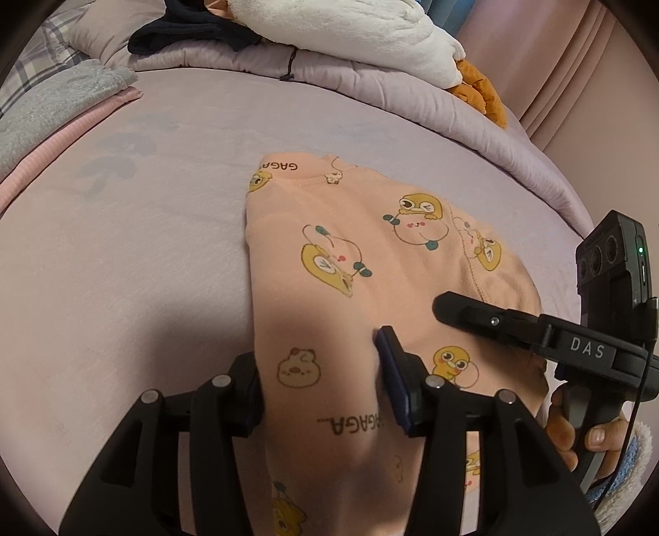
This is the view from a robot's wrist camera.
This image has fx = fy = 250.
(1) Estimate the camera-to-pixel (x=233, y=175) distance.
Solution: 16.9 cm
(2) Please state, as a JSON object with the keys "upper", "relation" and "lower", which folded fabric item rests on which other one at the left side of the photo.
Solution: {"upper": "grey folded fabric", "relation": "on", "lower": "pink folded fabric"}
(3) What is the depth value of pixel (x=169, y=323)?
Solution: 10.3 cm
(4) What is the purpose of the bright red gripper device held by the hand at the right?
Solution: The gripper device held at the right is black rather than bright red, and its arm is extended over the printed fabric.
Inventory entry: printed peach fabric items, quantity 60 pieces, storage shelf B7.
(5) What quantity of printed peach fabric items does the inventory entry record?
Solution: The inventory entry records a quantity of 60 pieces.
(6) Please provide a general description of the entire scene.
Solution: A peach fabric item printed with cartoon characters is spread on a pale lilac bed, with black gripper jaws reaching over it from the bottom of the view. At the right, a hand holds a second black gripper device whose arm extends over the fabric. Folded and bundled textiles lie around the edges of the bed, and curtains hang in the background.
